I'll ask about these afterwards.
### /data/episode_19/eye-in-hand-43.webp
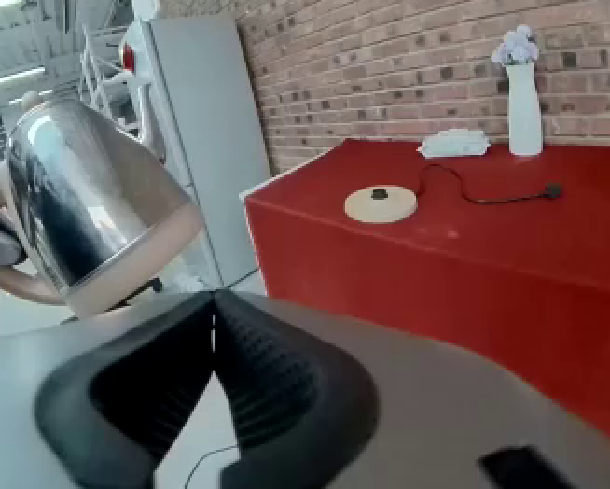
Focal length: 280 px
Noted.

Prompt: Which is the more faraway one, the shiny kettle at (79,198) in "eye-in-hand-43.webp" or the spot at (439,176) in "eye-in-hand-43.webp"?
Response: The spot at (439,176) in "eye-in-hand-43.webp"

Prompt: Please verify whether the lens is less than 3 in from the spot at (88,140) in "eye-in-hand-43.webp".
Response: No

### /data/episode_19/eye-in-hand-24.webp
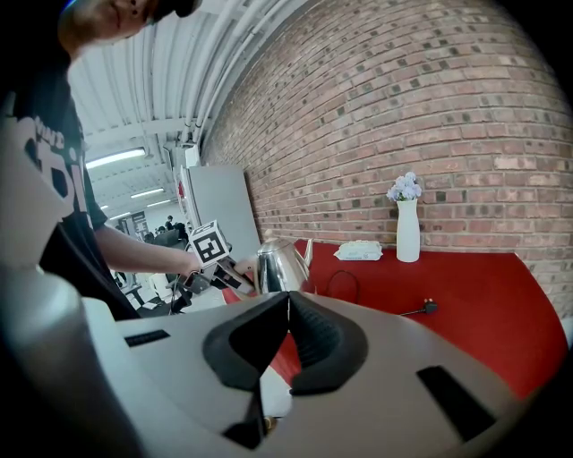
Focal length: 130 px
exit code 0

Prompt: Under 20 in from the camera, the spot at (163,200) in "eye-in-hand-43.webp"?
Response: Yes

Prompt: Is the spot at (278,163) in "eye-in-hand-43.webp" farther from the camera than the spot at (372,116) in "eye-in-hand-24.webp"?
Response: Yes

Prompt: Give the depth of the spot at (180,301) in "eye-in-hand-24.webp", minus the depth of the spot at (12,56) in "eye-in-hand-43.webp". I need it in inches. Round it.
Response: -48 in

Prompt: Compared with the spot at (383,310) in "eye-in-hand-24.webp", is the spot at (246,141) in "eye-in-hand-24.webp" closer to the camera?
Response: No

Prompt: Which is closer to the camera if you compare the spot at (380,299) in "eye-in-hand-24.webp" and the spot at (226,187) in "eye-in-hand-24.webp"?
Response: The spot at (380,299) in "eye-in-hand-24.webp"

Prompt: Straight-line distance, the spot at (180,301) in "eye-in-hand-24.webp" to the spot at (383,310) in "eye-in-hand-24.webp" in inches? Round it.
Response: 54 in

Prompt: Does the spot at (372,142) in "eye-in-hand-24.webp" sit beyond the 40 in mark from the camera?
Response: No

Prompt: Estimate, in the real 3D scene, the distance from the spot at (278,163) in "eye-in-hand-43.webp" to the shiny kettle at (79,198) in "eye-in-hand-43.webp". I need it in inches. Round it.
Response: 60 in

